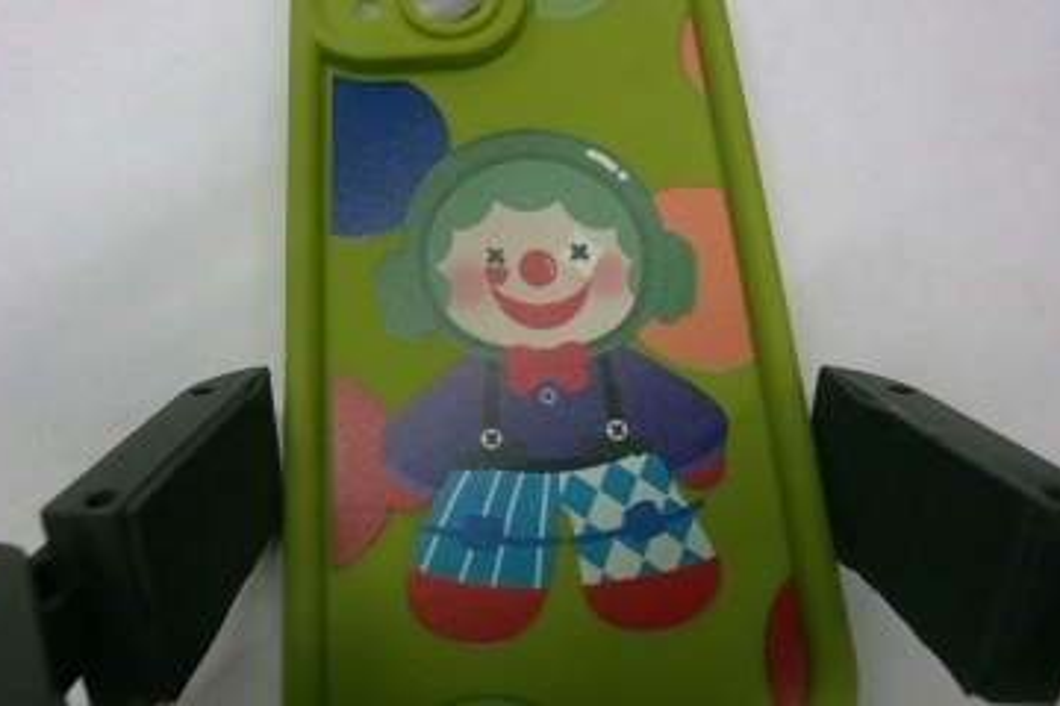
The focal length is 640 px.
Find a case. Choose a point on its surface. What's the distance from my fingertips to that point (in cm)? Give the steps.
Where the fingertips would meet: pixel (545, 396), depth ≈ 11.4 cm
Case: pixel (531, 366), depth ≈ 9.5 cm
Ahead = object depth - fingertip depth = 9.5 - 11.4 = -1.9 cm
Right of the fingertips ≈ -0.4 cm
Down from the fingertips ≈ -0.6 cm
Straight-line distance = √(ahead² + right² + down²) = √((-1.9)² + (-0.4)² + (-0.6)²) = 2.0 cm
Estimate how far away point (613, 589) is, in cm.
8.4
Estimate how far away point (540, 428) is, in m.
0.092
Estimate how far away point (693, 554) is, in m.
0.088
